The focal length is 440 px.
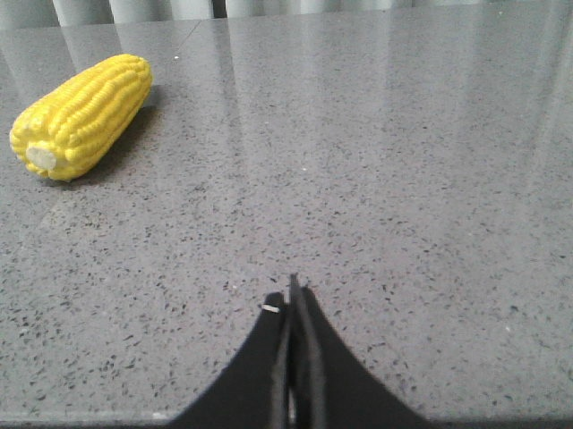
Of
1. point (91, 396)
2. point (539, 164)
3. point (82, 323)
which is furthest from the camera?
point (539, 164)

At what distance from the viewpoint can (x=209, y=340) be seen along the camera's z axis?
0.174 m

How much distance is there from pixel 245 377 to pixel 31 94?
452mm

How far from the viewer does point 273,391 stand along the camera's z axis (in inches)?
2.78

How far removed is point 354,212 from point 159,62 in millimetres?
360

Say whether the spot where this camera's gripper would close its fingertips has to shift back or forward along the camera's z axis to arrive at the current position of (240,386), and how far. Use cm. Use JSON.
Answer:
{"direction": "back", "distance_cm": 4.4}

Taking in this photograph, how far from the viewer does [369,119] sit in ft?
1.113

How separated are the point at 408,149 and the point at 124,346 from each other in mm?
212

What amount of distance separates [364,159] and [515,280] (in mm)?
123

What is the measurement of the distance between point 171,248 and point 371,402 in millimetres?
171

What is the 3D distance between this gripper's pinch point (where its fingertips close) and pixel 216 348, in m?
0.066

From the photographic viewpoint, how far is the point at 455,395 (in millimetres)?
150

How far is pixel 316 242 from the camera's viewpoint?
22.0cm

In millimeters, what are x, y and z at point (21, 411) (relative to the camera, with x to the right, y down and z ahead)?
(-91, 72, 154)

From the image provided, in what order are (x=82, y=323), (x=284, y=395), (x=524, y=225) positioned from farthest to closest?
1. (x=524, y=225)
2. (x=82, y=323)
3. (x=284, y=395)

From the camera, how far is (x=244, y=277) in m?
0.202

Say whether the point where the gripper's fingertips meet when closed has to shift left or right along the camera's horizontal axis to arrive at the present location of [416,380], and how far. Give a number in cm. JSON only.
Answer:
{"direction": "right", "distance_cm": 4.3}

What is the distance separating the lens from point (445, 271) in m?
0.198

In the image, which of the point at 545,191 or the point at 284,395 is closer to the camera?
the point at 284,395

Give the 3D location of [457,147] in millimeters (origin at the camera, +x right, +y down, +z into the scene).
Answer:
(115, -37, 293)

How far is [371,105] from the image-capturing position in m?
0.363

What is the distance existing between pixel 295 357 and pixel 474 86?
36.2 cm

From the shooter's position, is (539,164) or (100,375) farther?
(539,164)

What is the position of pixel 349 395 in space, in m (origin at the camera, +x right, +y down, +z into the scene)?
(0.010, 0.030, 0.069)

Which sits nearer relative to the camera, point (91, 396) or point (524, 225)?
point (91, 396)

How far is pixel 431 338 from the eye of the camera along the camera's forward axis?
16.9cm

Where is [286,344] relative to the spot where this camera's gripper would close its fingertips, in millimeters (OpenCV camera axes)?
(-3, -5, -31)
